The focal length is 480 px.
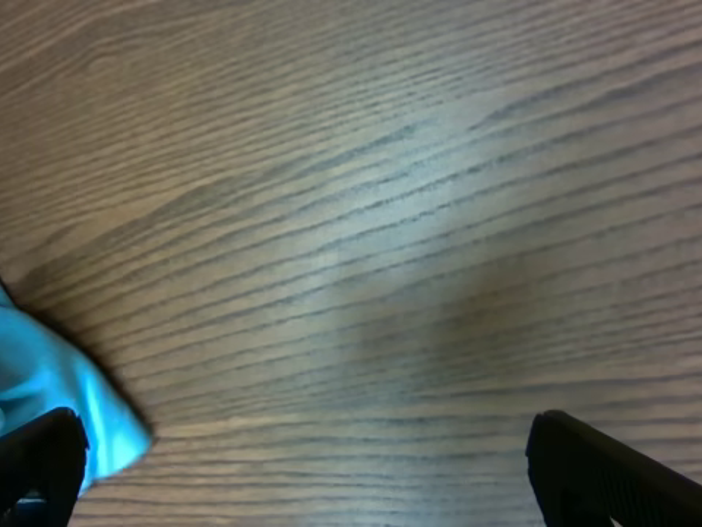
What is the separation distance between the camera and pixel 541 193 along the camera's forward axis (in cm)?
20.8

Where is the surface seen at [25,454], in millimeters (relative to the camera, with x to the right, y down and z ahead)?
(-52, 31, 71)

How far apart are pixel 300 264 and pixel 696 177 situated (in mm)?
166

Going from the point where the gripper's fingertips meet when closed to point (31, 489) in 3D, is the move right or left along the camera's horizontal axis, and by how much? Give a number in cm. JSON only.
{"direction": "left", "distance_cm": 4.3}

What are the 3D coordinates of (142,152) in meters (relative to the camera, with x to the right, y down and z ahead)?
(-0.110, -0.058, 0.240)

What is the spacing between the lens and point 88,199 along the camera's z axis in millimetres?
248

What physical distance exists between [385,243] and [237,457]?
13.4cm

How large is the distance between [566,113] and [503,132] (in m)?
0.025

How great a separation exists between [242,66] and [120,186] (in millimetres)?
91

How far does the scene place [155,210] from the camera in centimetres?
24.1

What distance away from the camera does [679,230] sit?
200 millimetres

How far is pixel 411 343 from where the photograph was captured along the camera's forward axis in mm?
222

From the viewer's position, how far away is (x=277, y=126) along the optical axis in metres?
0.226

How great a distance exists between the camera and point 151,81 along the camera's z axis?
23.7 centimetres

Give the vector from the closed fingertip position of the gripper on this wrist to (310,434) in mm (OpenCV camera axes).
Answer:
(-11, 50, 139)

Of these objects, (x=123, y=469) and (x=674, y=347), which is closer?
(x=674, y=347)

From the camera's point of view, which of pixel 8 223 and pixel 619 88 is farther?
pixel 8 223

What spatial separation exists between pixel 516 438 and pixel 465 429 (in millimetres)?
22

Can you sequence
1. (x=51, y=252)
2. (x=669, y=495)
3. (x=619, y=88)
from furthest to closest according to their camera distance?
(x=51, y=252), (x=619, y=88), (x=669, y=495)

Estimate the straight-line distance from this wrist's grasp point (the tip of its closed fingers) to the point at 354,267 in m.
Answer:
0.134

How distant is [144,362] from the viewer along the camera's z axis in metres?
0.248

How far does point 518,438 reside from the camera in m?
0.216

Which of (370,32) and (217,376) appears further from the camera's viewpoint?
(217,376)

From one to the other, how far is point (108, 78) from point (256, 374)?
0.175 m

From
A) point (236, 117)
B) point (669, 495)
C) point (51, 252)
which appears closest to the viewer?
point (669, 495)

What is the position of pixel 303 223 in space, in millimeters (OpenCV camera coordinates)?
(-23, -19, 227)

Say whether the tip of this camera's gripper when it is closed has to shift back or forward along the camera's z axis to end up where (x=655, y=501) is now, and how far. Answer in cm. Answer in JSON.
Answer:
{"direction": "back", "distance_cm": 2.8}
